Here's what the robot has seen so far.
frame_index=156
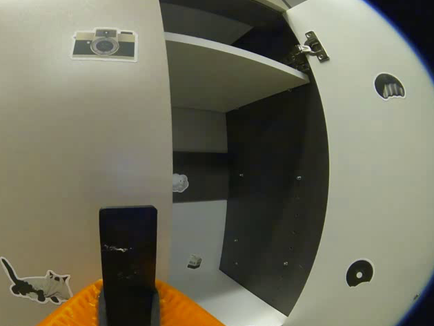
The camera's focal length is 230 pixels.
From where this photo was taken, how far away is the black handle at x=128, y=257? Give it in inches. 3.7 in
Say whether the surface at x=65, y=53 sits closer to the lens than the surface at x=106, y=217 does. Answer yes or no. no
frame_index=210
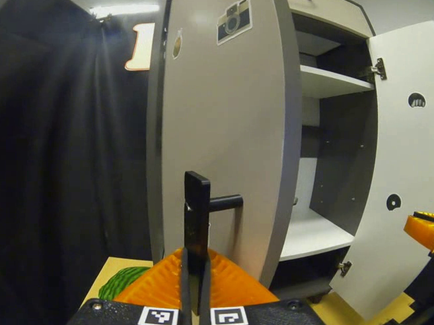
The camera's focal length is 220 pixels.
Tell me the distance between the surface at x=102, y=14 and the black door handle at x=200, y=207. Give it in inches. 50.6 in
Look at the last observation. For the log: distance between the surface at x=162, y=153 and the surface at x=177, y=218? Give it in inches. 4.4 in
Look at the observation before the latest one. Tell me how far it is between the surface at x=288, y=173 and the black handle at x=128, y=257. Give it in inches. 12.5 in
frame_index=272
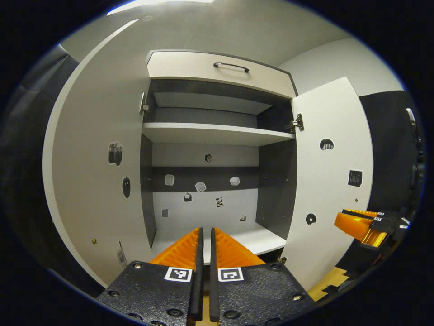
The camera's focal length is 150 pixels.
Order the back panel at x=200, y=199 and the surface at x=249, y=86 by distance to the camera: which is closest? the surface at x=249, y=86
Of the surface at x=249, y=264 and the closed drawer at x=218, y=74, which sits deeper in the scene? the closed drawer at x=218, y=74
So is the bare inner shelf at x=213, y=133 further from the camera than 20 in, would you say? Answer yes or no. no
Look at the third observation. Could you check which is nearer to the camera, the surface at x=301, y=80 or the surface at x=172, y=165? the surface at x=172, y=165
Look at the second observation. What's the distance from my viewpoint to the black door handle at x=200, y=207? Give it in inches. 4.3 in
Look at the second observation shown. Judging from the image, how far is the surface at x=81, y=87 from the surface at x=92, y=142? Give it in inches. 11.5 in
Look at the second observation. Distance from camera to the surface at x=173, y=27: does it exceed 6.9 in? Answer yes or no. yes
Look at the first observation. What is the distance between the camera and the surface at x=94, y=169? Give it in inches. 4.8 in
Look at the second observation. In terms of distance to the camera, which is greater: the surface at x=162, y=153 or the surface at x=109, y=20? the surface at x=109, y=20
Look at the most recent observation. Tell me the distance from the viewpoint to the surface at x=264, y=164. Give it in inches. 25.0 in
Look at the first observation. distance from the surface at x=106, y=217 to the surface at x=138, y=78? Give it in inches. 4.3 in
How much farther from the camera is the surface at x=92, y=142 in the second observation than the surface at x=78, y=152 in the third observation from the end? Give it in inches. 28.3 in
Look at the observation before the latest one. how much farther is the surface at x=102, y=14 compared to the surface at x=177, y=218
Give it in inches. 19.1 in
